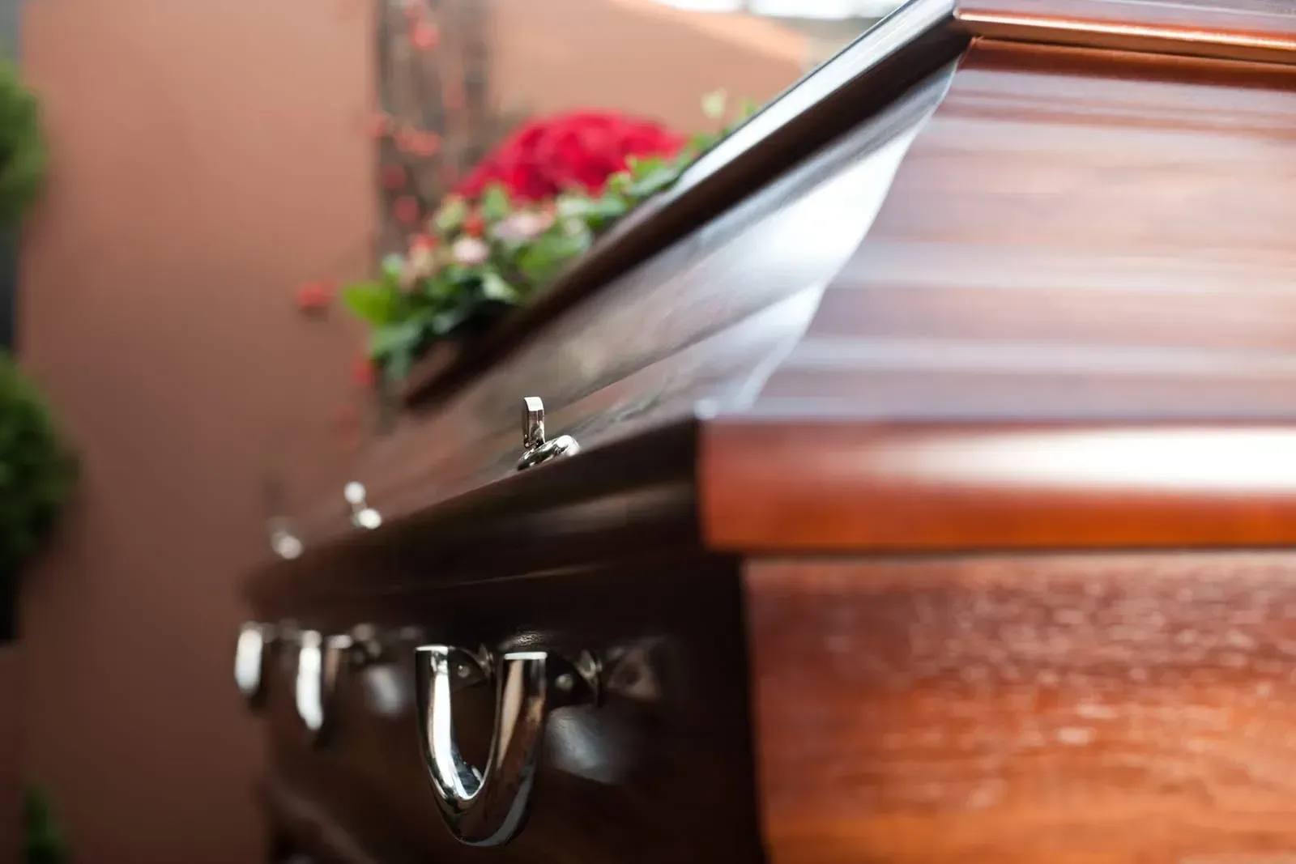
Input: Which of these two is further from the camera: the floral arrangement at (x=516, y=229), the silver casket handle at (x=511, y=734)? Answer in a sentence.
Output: Between the silver casket handle at (x=511, y=734) and the floral arrangement at (x=516, y=229), the one that lies farther from the camera is the floral arrangement.
